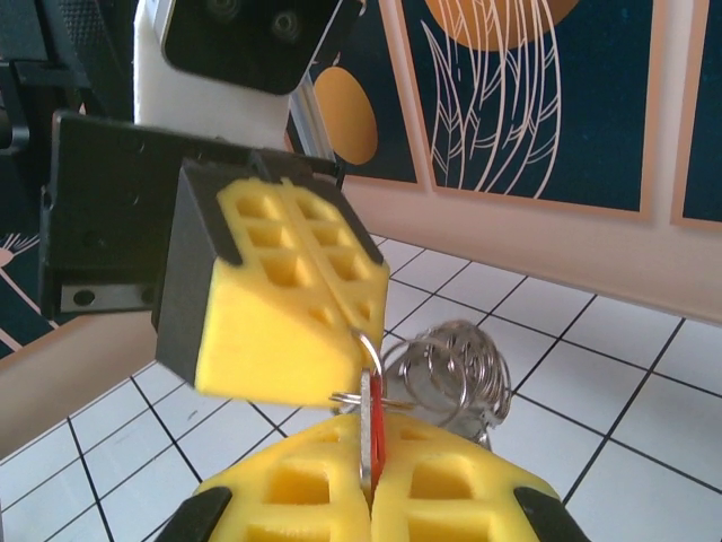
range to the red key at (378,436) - 7.3cm
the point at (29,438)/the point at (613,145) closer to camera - the point at (613,145)
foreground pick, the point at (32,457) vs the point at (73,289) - the point at (73,289)
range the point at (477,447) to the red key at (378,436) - 1.7cm
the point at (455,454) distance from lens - 7.2cm
